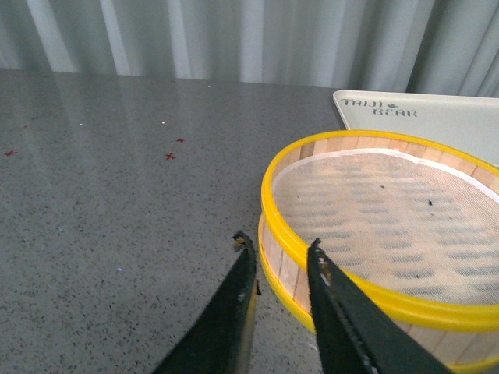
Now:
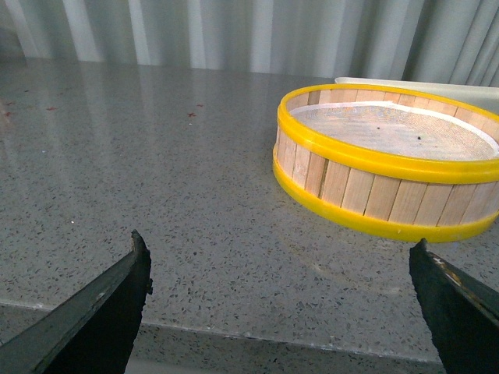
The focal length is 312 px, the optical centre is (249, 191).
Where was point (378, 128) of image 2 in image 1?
[382, 186]
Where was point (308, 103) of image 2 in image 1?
[300, 157]
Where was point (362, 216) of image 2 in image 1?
hidden
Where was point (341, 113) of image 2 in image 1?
[339, 164]
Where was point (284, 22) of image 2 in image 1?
[277, 28]
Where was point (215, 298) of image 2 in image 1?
out of view
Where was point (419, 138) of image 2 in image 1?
[430, 203]
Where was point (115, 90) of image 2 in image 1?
[87, 118]
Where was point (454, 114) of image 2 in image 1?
[472, 174]
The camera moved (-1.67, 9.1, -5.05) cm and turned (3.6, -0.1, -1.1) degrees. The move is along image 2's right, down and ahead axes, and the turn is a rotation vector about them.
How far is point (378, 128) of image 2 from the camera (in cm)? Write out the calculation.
In image 1: (382, 186)
Lens distortion: small
Corrected for the turn = (382, 186) rotated by (-3.6, 0.1, 1.1) degrees = (383, 208)
Parallax in y = 208 − 128 = 80 px
Pixels from centre = 208 − 191 = 17 px
Depth = (focal length × move down − pixels from centre × move ahead) ÷ parallax = (312 × 9.1 − 17 × (-5.05)) ÷ 80 = (2839.2 − (-85.85)) ÷ 80 = 2925.05 ÷ 80 = 36.6 cm
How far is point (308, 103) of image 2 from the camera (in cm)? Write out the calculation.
In image 1: (300, 157)
Lens distortion: small
Corrected for the turn = (300, 157) rotated by (-3.6, 0.1, 1.1) degrees = (301, 178)
Parallax in y = 178 − 103 = 75 px
Pixels from centre = 178 − 191 = -13 px
Depth = (focal length × move down − pixels from centre × move ahead) ÷ parallax = (312 × 9.1 − (-13) × (-5.05)) ÷ 75 = (2839.2 − 65.65) ÷ 75 = 2773.55 ÷ 75 = 37.0 cm
